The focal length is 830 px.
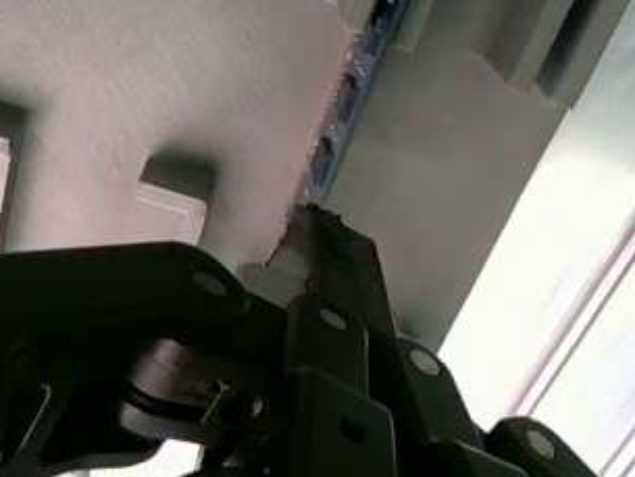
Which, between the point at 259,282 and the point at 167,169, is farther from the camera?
the point at 167,169

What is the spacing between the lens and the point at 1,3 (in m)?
0.186

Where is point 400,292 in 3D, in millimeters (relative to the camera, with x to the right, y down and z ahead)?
(22, 15, 221)

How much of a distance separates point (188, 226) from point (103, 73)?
40 millimetres

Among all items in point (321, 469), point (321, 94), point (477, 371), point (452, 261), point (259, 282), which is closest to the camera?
point (321, 469)

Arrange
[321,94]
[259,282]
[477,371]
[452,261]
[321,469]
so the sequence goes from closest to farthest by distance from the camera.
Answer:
[321,469], [259,282], [321,94], [452,261], [477,371]

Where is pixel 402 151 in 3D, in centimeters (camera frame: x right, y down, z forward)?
(2.0, -2.1, 20.4)

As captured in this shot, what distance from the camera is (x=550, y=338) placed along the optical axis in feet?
0.771

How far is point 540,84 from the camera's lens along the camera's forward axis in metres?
0.182

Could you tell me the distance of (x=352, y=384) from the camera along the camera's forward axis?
0.110 m

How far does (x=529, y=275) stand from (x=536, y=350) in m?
0.025

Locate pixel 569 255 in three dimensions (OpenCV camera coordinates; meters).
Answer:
(0.067, 0.005, 0.224)

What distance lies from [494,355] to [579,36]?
0.098m

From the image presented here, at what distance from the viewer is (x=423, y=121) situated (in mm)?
201

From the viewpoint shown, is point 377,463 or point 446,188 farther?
point 446,188

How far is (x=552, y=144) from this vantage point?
210 mm

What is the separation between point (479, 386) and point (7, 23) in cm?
15.8

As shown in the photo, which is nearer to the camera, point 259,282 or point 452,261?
point 259,282

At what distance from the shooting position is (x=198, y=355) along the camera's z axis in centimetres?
11.2

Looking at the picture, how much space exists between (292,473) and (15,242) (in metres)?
0.149

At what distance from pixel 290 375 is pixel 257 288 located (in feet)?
0.119

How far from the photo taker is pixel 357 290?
0.143 m

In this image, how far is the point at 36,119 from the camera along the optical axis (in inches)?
7.76
